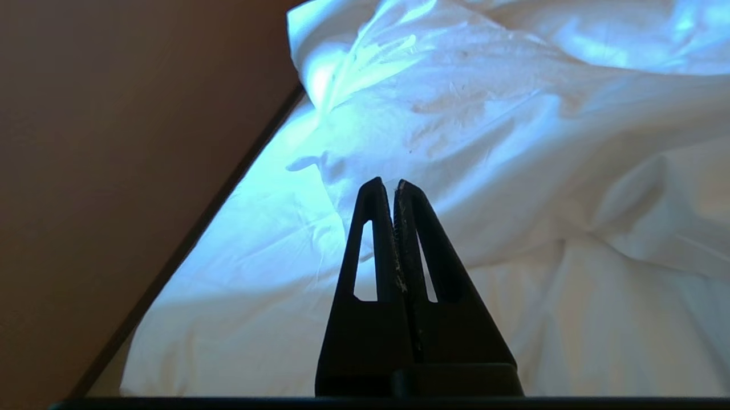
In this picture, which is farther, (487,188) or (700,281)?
(487,188)

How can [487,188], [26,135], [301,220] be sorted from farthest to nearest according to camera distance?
[26,135] > [301,220] > [487,188]

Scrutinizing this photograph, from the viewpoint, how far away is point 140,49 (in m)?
1.158

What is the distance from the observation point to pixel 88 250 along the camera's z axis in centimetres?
107.8

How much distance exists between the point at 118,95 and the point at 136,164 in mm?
213

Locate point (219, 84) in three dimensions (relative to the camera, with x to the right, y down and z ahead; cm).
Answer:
(-57.6, -47.4, 143.2)

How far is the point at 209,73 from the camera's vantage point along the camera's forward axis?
1.385 metres

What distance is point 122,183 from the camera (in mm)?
1149

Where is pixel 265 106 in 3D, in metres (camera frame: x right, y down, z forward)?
(-0.457, -0.448, 1.663)

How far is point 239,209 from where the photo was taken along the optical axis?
641mm

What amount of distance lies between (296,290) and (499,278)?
10.50 inches

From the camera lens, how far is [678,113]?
0.799 feet

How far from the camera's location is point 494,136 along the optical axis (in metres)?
0.331

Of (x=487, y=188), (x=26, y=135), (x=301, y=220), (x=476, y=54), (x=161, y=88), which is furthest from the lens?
(x=161, y=88)

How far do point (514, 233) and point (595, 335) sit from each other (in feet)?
0.304

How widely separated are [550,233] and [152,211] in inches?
50.77

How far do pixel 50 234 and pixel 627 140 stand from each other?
128.6 centimetres

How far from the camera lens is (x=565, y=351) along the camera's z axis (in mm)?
254

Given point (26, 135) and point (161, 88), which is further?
point (161, 88)

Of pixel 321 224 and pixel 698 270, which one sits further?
pixel 321 224

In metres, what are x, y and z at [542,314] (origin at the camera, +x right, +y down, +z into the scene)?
(0.132, 0.082, 0.275)

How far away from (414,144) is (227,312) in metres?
0.331

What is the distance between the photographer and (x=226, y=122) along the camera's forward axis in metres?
1.484
